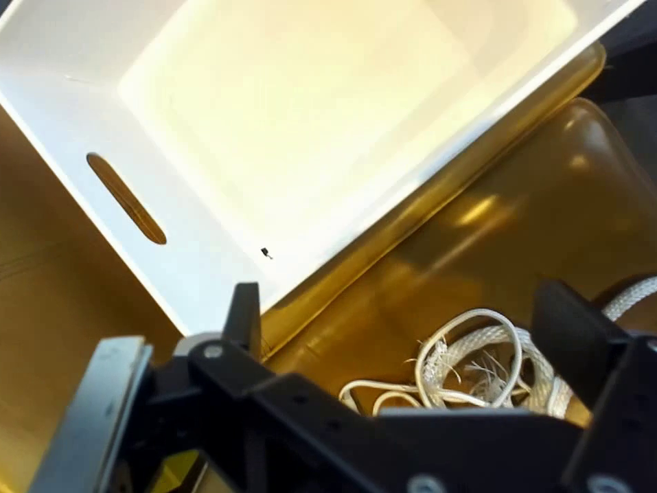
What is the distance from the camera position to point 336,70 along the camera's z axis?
0.468 metres

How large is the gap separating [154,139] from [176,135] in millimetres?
24

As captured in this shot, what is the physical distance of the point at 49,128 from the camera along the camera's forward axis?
38.8 centimetres

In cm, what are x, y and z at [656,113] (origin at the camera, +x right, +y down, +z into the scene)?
(68.9, -28.0, 109.0)

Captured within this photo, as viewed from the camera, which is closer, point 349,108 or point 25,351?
point 25,351

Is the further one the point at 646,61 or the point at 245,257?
the point at 646,61

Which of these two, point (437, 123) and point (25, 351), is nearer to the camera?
point (25, 351)

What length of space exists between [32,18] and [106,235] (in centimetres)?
17.5

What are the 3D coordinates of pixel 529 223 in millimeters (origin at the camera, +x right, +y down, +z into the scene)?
(187, -22, 478)

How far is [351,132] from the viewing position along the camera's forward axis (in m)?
0.477

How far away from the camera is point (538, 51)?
1.416ft

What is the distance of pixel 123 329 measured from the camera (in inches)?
16.94

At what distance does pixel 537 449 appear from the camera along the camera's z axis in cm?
8.7

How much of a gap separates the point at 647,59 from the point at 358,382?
0.621 meters

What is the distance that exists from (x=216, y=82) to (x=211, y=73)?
0.035ft

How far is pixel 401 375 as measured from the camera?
0.527 m

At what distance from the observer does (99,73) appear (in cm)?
47.7

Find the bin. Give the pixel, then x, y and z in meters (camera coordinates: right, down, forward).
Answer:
(281,150), at (-0.047, -0.095, 0.492)

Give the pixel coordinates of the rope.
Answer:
[546,371]
